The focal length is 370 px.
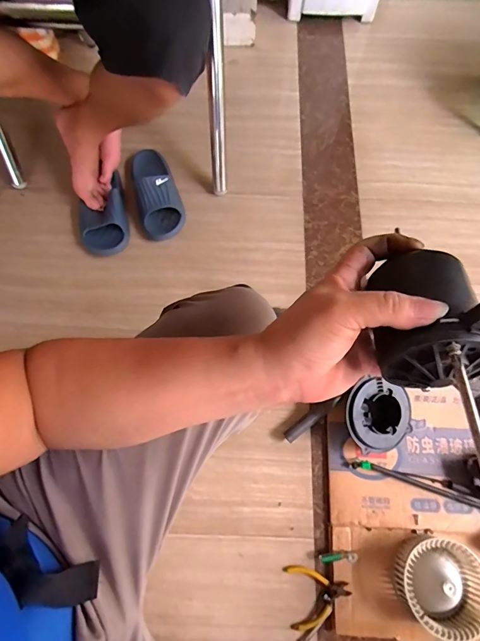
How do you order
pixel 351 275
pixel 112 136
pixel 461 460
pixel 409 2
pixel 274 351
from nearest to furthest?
pixel 274 351, pixel 351 275, pixel 461 460, pixel 112 136, pixel 409 2

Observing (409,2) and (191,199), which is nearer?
(191,199)

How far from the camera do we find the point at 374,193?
3.351ft

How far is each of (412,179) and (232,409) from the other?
1.017 metres

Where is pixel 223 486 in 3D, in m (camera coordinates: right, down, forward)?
(-0.033, 0.338, 0.750)

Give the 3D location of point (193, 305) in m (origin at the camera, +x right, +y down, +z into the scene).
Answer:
(-0.047, -0.015, 0.369)

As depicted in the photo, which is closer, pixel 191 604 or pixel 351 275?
pixel 351 275

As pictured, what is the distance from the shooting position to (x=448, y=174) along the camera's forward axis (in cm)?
104.0

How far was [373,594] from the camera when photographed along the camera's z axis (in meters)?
0.675

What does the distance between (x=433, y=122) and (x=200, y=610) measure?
4.562 feet

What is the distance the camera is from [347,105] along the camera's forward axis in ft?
3.887

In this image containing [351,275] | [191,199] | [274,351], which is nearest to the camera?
[274,351]

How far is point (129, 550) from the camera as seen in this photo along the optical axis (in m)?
0.381

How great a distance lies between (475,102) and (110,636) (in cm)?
156.2

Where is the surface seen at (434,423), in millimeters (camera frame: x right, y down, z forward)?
(417, 220, 789)

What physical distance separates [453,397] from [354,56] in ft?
4.243

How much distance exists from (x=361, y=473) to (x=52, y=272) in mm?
829

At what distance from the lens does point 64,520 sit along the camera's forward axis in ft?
1.176

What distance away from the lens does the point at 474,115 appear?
3.763 feet

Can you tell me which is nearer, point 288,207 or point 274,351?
point 274,351

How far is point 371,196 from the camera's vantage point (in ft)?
3.341

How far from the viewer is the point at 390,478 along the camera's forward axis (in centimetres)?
74.8

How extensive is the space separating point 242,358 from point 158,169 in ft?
2.955
